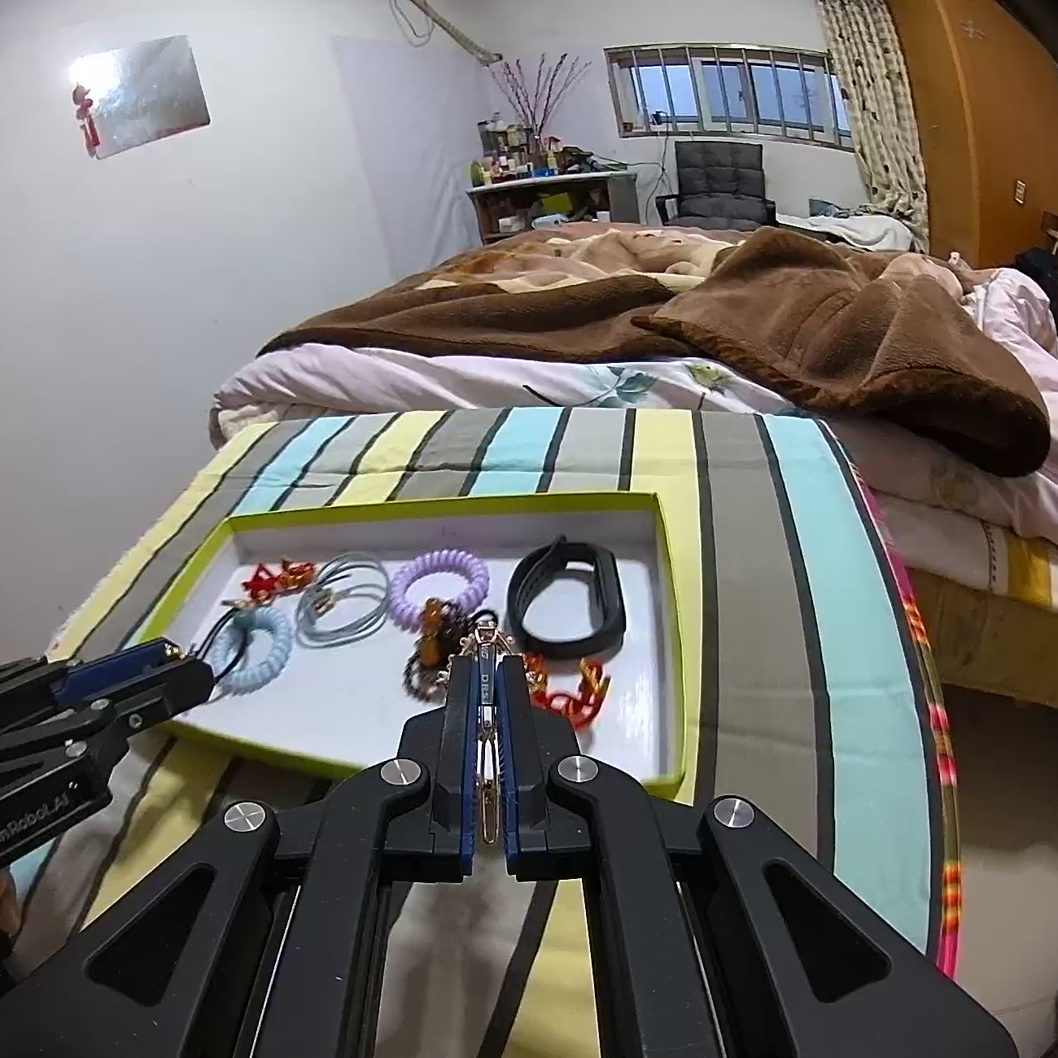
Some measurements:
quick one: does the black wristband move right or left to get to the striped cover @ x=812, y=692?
right
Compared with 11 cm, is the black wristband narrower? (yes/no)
yes
